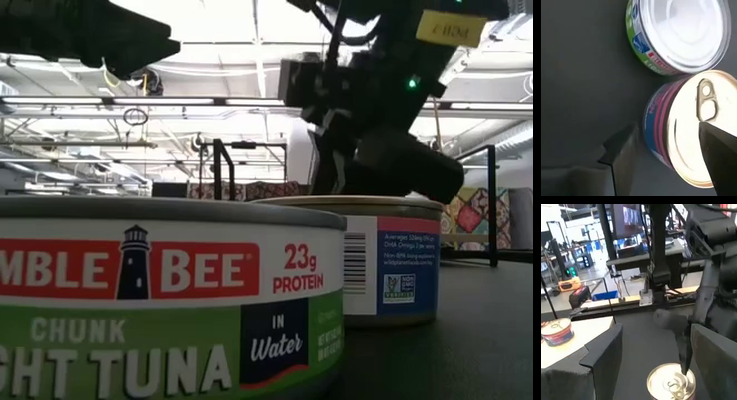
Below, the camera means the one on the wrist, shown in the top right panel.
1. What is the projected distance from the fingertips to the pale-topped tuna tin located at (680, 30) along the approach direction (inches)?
1.4 in.
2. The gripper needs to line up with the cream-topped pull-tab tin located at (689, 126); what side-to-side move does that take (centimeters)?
Right: 1.4 cm.
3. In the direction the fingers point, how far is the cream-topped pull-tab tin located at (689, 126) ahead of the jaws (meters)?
0.006 m.
